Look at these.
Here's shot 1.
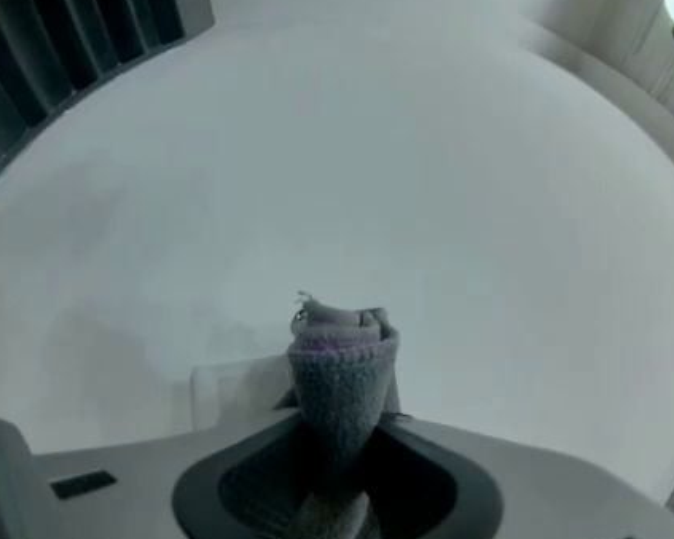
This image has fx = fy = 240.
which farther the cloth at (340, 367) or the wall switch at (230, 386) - The wall switch
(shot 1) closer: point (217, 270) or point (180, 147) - Point (217, 270)
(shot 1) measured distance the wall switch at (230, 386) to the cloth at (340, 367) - 3.5 inches
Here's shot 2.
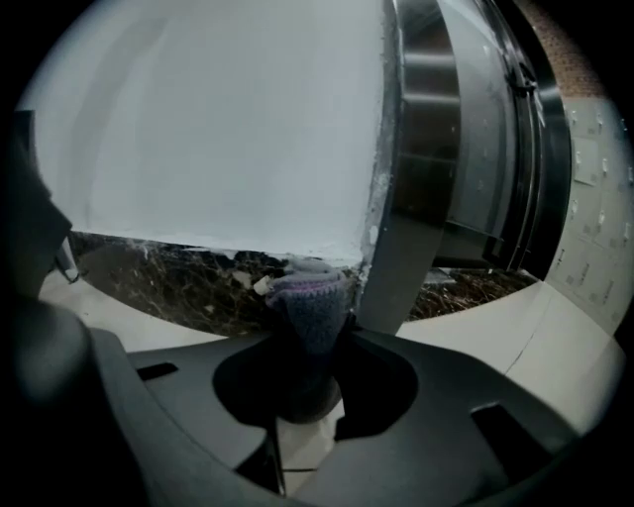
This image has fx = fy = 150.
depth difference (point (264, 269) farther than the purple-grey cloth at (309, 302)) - 1.8 inches
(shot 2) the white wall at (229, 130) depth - 3.9 inches
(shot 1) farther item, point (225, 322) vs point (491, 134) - Point (491, 134)
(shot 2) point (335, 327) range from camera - 3.2 inches
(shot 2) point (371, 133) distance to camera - 4.4 inches
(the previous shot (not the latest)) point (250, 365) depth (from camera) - 5.0 inches
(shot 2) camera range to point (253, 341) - 2.5 inches
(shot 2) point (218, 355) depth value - 1.8 inches
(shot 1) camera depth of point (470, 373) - 4.8 inches
